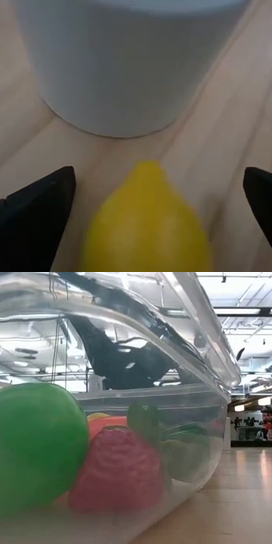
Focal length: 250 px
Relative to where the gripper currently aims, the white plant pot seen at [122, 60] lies 1.5 centimeters left and 5.2 centimeters up.
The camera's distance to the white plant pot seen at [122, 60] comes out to 7.1 centimeters.
